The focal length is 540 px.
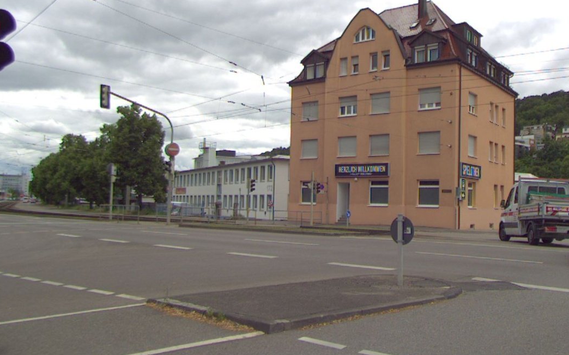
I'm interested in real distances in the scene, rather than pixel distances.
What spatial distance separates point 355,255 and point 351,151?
105ft

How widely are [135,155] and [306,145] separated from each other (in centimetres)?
2827

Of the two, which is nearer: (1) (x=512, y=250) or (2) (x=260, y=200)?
(1) (x=512, y=250)

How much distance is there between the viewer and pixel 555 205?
16139 millimetres

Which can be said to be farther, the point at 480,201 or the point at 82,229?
the point at 480,201

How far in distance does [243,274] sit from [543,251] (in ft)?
25.2

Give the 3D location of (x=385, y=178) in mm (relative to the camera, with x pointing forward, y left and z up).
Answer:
(40546, -7756, -52)

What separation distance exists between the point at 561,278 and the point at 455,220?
3034 cm

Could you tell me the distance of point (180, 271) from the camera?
9488 millimetres

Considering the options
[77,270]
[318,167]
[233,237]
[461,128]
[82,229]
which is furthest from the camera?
[318,167]

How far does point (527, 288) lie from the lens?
7.66 m

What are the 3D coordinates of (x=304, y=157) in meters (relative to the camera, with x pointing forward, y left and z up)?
(46.19, -1.86, 1.71)

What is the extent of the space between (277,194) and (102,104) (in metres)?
37.4

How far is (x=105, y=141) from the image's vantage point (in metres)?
69.3

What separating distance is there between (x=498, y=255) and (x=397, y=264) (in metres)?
3.02

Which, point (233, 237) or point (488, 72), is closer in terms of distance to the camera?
point (233, 237)

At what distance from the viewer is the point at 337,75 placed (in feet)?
144

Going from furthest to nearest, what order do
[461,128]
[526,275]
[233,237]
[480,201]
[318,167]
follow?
1. [318,167]
2. [480,201]
3. [461,128]
4. [233,237]
5. [526,275]

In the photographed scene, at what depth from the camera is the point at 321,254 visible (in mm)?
11765

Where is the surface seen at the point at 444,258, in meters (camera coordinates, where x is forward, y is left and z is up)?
(10.91, -3.33, -1.62)

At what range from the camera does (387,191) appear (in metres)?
40.5

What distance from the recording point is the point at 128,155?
67262 mm

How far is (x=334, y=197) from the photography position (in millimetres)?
43733
